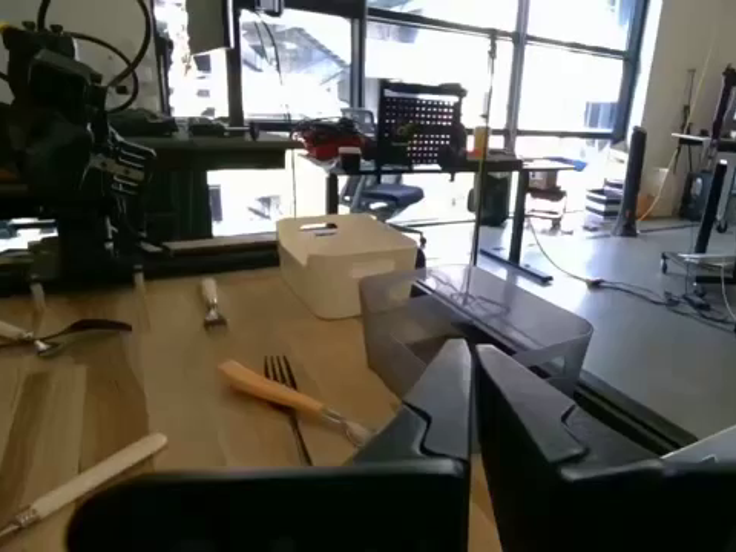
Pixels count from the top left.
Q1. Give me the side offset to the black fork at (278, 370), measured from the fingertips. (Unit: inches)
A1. left: 6.2 in

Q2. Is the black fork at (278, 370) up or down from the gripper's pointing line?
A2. down

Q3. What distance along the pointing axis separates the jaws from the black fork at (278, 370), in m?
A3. around 0.307 m

